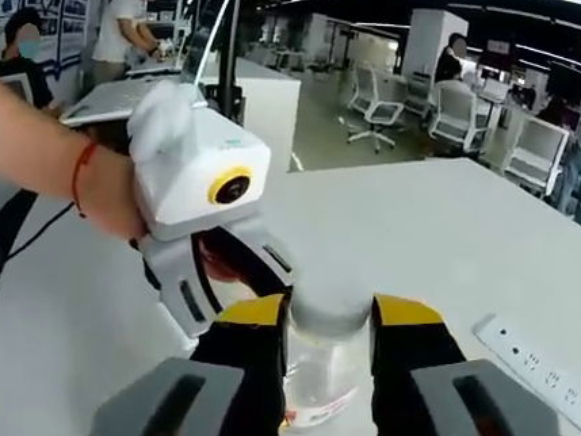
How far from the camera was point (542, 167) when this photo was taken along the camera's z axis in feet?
5.233

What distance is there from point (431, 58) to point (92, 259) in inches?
202.41

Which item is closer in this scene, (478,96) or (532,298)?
(532,298)

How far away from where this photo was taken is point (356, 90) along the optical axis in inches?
118.55

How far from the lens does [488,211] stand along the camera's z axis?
0.527 meters

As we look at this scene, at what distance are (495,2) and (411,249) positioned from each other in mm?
5873

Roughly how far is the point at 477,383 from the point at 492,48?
3.889 m

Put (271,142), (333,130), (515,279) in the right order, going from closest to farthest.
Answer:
(515,279) → (271,142) → (333,130)

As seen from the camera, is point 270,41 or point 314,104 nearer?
point 314,104

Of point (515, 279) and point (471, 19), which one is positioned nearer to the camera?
point (515, 279)

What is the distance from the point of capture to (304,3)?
4178 millimetres

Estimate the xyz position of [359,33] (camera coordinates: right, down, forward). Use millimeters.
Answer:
(1217, -3363, 4336)

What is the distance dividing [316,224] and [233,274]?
25.5cm

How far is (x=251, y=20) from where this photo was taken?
168.17 inches

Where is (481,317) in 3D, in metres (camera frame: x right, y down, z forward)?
(0.235, 0.140, 0.292)

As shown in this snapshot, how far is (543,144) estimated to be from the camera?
60.51 inches

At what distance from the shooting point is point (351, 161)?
2727 millimetres

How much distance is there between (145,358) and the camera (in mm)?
226

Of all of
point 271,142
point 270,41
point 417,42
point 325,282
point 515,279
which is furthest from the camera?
point 270,41

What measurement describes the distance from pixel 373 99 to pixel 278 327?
308.7 cm

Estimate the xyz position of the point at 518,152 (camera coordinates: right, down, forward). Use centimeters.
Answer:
(186.3, -46.3, 176.3)

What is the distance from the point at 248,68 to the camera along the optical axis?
2242 mm

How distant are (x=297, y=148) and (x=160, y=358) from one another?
2.781 metres
